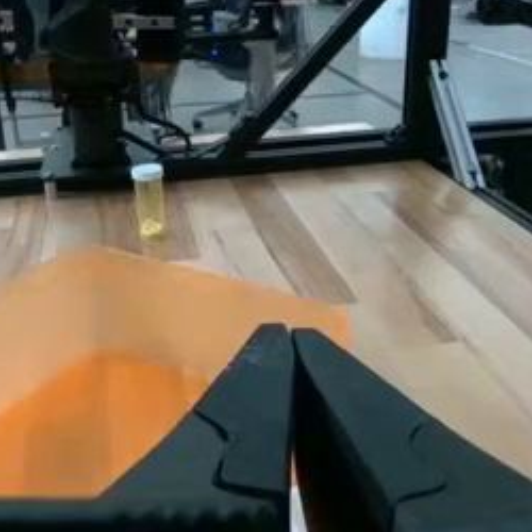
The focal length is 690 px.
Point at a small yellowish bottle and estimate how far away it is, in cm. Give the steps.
Location: (150, 175)
Endpoints: (146, 164), (150, 236)
Apparent size = sqrt((150 - 146)**2 + (236 - 164)**2) = 72 px
True size ~ 6.6 cm
Distance from the camera = focal length * true size / apparent size = 690 * 6.6 / 72 = 63.2 cm
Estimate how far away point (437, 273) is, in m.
0.542
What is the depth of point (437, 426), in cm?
7.2
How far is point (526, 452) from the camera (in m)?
0.350
